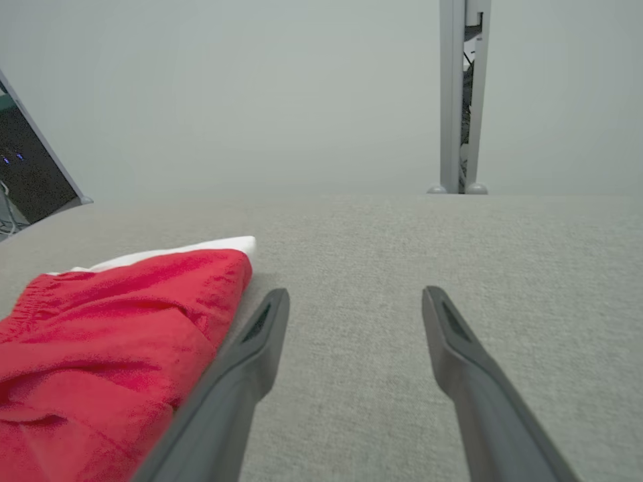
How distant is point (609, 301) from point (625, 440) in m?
0.088

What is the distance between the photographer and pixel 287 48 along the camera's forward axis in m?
0.580

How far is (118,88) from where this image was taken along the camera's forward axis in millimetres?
736

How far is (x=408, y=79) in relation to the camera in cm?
54.2

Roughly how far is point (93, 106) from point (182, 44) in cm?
29.9

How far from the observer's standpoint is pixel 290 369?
183 millimetres

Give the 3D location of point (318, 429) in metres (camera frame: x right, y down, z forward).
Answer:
(-0.002, 0.090, 0.152)

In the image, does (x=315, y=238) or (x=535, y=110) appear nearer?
(x=315, y=238)

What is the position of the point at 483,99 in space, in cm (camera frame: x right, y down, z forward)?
(25.9, -22.8, 52.5)

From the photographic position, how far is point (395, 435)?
0.142 metres

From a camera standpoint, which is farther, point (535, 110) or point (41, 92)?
point (41, 92)

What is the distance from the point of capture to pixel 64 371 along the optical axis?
15.6 cm

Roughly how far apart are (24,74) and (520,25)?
100.7 centimetres

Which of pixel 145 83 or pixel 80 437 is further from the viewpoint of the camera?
pixel 145 83

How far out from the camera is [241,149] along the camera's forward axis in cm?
72.1

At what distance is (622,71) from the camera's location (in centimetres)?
43.0

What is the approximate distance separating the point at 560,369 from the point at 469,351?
11.7 centimetres
